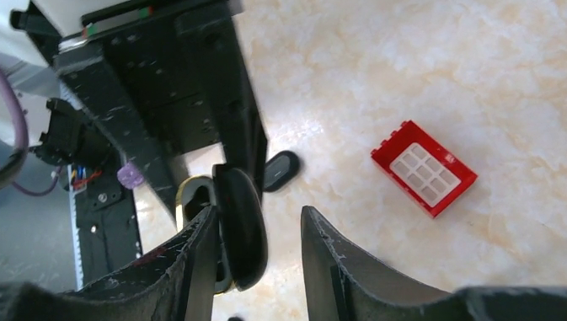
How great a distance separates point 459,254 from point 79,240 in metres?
0.565

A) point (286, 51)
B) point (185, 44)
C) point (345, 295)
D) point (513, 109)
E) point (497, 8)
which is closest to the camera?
point (345, 295)

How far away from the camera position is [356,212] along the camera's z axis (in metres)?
0.457

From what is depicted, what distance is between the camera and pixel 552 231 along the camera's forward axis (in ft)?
1.266

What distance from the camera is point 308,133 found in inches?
19.91

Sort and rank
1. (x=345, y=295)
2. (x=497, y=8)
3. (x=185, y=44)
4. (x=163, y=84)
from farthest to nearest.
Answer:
(x=497, y=8), (x=163, y=84), (x=185, y=44), (x=345, y=295)

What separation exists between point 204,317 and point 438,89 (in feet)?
1.439

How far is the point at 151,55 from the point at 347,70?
1.282 ft

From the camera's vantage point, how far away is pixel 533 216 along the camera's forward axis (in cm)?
39.4

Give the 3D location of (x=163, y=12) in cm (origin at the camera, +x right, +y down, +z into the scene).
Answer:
(-4.8, -5.9, 14.3)

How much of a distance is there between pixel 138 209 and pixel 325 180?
11.99 inches

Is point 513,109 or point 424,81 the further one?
point 424,81

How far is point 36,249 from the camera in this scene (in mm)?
621

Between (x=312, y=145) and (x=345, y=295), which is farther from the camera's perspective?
(x=312, y=145)

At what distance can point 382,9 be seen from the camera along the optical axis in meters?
0.515

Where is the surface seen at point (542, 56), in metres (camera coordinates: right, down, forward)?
(0.301, -0.122, 0.431)

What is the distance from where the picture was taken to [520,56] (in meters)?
0.439

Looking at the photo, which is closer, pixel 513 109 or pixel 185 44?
pixel 185 44

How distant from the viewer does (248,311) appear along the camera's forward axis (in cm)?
47.2

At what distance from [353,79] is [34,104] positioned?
432 millimetres

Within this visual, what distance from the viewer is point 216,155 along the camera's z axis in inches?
21.51

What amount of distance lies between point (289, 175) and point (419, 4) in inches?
11.48

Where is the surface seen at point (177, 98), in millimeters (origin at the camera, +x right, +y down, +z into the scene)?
(-54, -32, 183)
